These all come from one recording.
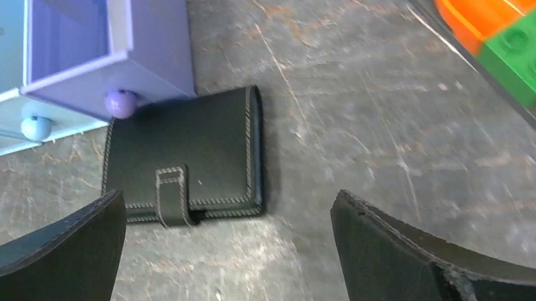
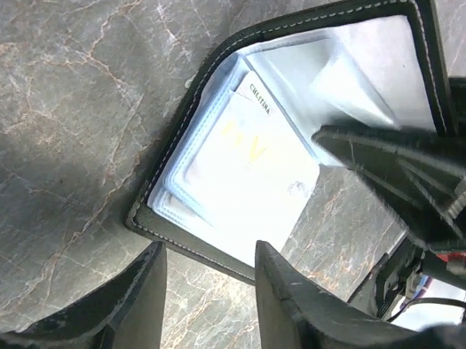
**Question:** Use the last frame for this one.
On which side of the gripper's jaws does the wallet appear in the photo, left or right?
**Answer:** Right.

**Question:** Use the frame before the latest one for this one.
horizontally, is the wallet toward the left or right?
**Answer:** Left.

